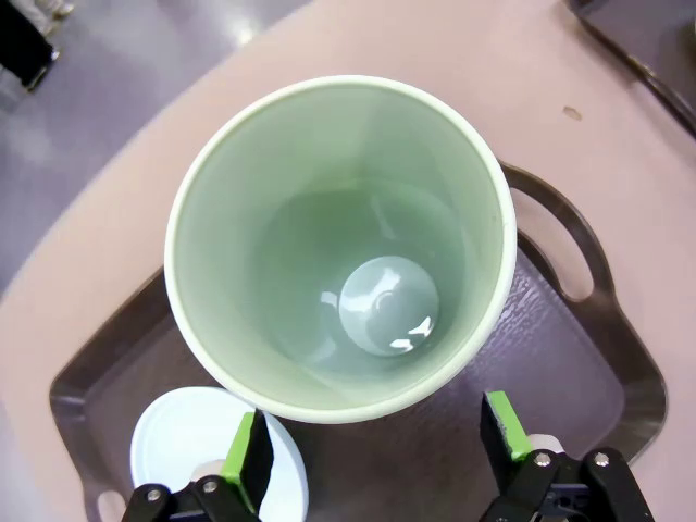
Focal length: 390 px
Tell me the distance between the camera and pixel [467, 412]. Give it in inches.
8.8

Check whether the distance from the camera to the blue bowl seen at [178, 435] is below 4 in. Yes or no?
no

Kindly provide the distance between the blue bowl seen at [178, 435] and pixel [631, 150]. Give it in inches.
15.6

Given pixel [631, 150] and pixel [421, 499], return the one farther from the camera.
pixel [631, 150]

